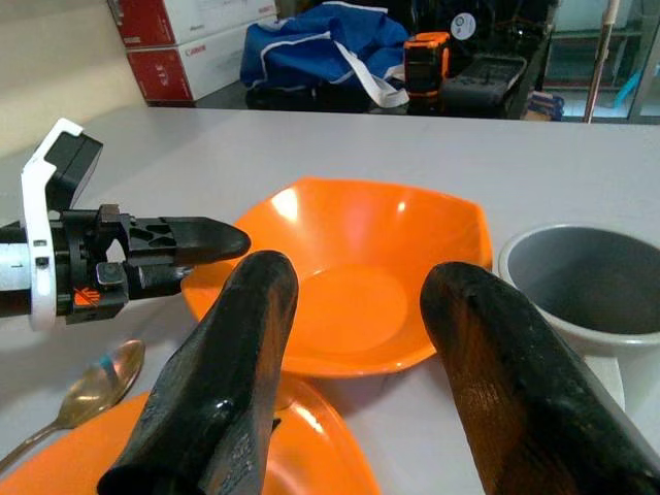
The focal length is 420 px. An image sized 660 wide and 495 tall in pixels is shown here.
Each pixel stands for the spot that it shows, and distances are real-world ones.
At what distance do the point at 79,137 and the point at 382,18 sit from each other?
2.062 feet

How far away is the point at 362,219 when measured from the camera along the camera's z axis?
348 mm

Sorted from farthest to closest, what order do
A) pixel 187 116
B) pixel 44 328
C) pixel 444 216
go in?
pixel 187 116 > pixel 444 216 > pixel 44 328

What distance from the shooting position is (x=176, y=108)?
2.604ft

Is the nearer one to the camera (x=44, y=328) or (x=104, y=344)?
(x=44, y=328)

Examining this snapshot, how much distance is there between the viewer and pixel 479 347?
0.073 m

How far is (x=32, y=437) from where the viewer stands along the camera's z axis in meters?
0.258

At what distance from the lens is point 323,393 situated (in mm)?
253

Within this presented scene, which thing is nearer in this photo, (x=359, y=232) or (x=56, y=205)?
(x=56, y=205)

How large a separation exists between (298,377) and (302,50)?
23.97 inches

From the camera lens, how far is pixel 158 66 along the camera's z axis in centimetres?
82.3

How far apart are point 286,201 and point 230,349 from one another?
0.292m

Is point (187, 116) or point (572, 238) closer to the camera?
point (572, 238)

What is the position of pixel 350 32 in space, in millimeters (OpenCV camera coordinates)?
(35, -363, 715)

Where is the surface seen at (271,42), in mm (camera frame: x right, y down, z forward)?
(-99, -343, 710)

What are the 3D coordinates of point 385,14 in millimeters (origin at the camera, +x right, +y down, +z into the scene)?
(97, -398, 722)

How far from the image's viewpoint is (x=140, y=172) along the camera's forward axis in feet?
1.885

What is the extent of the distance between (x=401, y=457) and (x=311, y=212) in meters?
0.200

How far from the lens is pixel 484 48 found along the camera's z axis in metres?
0.809

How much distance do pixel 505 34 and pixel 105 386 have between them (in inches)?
36.16

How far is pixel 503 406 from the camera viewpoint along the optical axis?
6.4 centimetres

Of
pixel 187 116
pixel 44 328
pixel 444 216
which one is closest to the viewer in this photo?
pixel 44 328

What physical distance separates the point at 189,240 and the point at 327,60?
55.9cm
